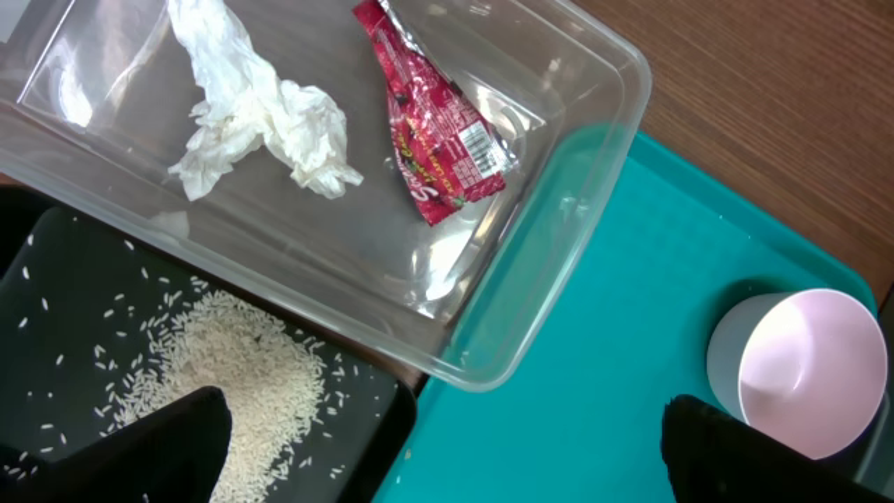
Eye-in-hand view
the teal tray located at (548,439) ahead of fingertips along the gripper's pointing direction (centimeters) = 17.0
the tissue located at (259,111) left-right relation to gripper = left
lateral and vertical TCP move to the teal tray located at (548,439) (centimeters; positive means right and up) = [7.5, -20.0]
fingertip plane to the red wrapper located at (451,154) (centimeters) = 21.1
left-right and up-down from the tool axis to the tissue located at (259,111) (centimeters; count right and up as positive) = [-10.1, 3.4]
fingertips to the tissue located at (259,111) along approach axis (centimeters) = 18.0
